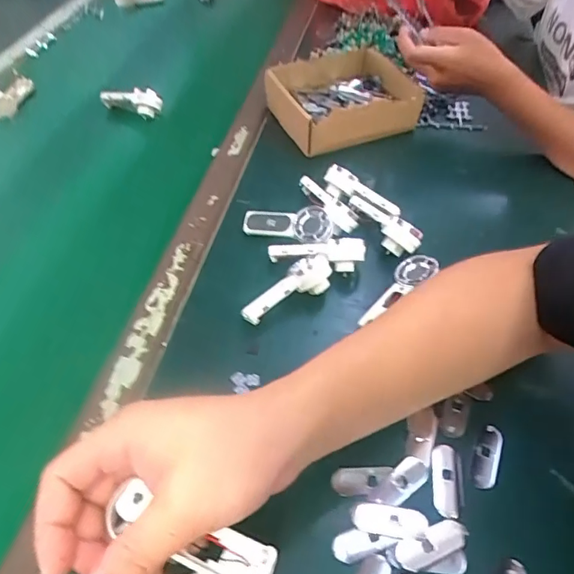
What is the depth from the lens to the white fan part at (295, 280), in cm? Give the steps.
Edges: (241, 311), (331, 267)
Real size parallel to the image plane ≈ 9.5 cm
Size in pixels = √((331 − 241)² + (311 − 267)²) = 100 px
Focal length ≈ 470 px
Distance from the camera = focal length × real size / size in pixels = 470 × 9.5 / 100 = 44.6 cm
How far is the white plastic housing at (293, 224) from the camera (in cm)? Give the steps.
Edges: (242, 230), (333, 224)
Real size parallel to the image plane ≈ 9.4 cm
Size in pixels = √((333 − 242)² + (230 − 224)²) = 91 px
Distance from the camera = focal length × real size / size in pixels = 470 × 9.4 / 91 = 48.5 cm
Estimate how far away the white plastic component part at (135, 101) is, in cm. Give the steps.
Edges: (100, 92), (162, 109)
Real size parallel to the image plane ≈ 8.9 cm
Size in pixels = √((162 − 100)² + (109 − 92)²) = 64 px
Distance from the camera = focal length × real size / size in pixels = 470 × 8.9 / 64 = 65.4 cm
